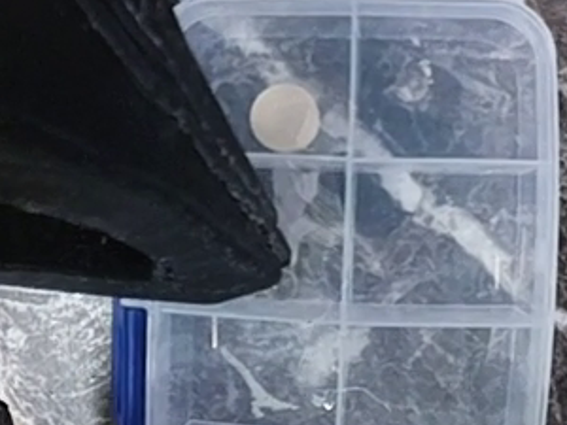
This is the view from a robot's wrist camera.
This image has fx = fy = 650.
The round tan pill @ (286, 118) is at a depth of 12cm.
